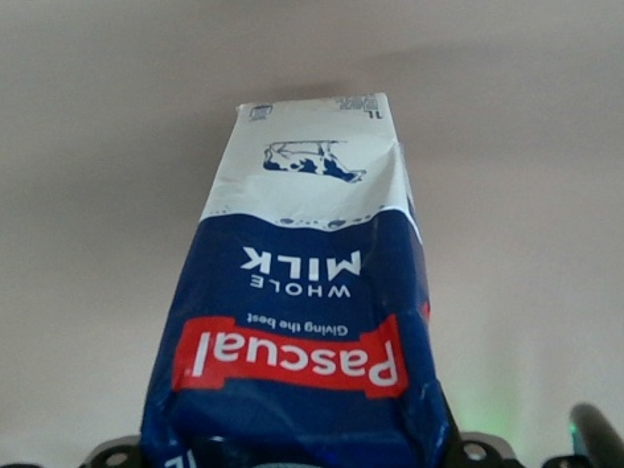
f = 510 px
[request] Who is nearer to the camera, pixel (467,73) or pixel (604,431)?
[reply] pixel (604,431)
[request] Who is nearer to the camera, the milk located at (300,329) or pixel (565,450)?
[reply] the milk located at (300,329)
[request] Who is nearer to the camera, pixel (278,266) or pixel (611,33)?
[reply] pixel (278,266)
[request] Who is nearer to the camera, pixel (200,399) or pixel (265,146)?
[reply] pixel (200,399)
[request] Pixel (611,33) and the milk located at (300,329): distance?
[reply] 11.1 inches
[request] dist pixel (565,450) to pixel (604,431)?
[reply] 19.9 inches
